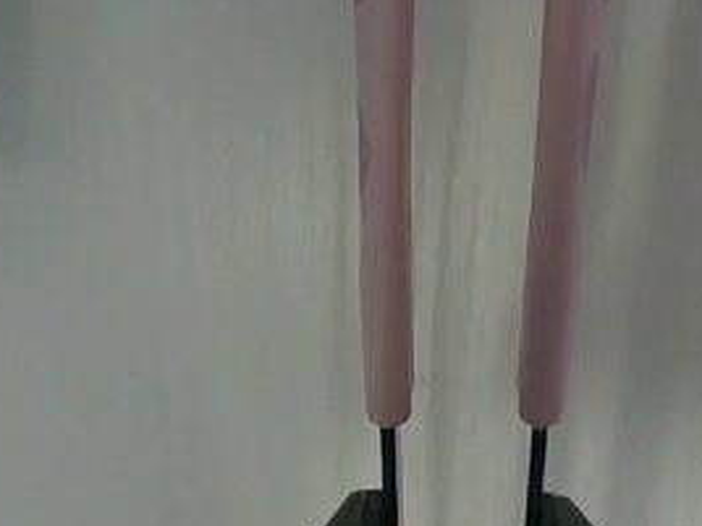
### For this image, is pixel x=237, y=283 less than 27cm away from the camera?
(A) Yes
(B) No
A

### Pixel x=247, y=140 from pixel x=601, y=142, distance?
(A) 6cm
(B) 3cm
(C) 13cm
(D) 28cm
A

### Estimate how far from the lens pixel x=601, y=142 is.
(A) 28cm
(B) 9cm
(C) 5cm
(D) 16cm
D

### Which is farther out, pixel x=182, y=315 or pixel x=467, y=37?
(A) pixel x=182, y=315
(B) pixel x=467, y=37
A

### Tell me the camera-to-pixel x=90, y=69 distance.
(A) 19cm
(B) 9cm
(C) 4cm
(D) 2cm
A

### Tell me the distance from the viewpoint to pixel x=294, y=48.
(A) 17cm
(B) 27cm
A

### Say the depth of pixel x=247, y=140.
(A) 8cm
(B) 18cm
B

